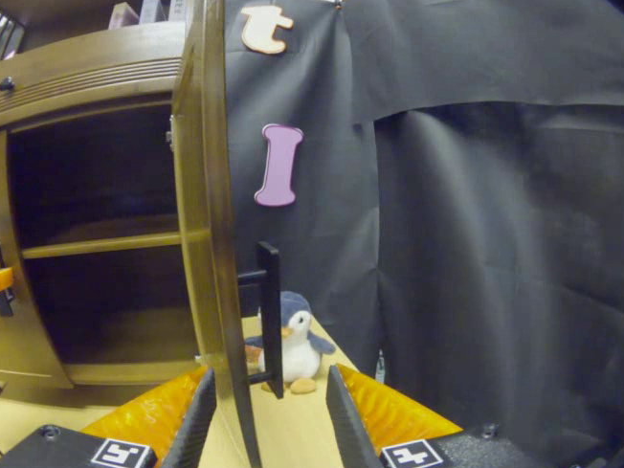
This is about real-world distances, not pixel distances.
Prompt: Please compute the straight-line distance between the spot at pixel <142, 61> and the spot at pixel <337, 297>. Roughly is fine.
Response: 1238 mm

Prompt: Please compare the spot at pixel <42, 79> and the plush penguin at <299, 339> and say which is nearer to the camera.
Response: the spot at pixel <42, 79>

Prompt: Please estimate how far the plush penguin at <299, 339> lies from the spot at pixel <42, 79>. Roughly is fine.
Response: 759 mm

